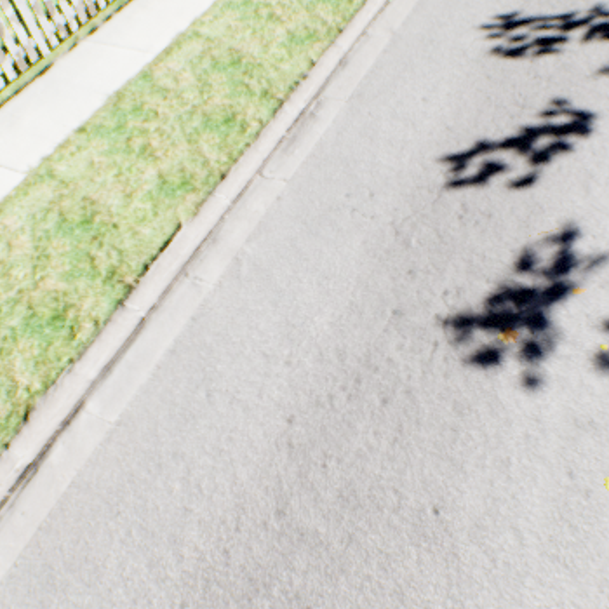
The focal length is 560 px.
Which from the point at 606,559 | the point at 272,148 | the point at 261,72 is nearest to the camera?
the point at 606,559

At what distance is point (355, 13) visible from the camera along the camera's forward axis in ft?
22.4

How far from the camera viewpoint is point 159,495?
3.69 meters

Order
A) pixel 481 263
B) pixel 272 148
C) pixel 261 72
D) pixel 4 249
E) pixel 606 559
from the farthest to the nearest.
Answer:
pixel 261 72, pixel 272 148, pixel 4 249, pixel 481 263, pixel 606 559

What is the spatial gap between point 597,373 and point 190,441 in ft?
9.43

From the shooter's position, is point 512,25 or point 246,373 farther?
point 512,25

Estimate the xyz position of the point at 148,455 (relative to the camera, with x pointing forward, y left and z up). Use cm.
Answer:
(387, 107, -105)

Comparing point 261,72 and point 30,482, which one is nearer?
point 30,482

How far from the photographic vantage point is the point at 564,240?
178 inches

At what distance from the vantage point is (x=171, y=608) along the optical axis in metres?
3.27

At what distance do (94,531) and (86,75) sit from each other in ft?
17.4

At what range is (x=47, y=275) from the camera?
15.9 feet

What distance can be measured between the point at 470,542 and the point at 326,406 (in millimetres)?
1271

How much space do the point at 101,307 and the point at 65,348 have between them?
0.43 metres

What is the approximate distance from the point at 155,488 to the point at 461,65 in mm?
5313

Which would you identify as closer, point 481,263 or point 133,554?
point 133,554

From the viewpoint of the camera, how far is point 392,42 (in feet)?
21.6

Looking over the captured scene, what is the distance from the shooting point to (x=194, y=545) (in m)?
3.47

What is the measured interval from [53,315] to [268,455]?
7.10 feet

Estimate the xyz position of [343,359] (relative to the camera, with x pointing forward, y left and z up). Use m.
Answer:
(4.12, -0.30, -0.41)

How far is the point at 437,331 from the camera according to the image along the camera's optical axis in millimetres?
4156

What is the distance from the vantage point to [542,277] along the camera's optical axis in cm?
432

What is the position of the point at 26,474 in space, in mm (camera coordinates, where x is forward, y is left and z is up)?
(3904, 1916, -1179)
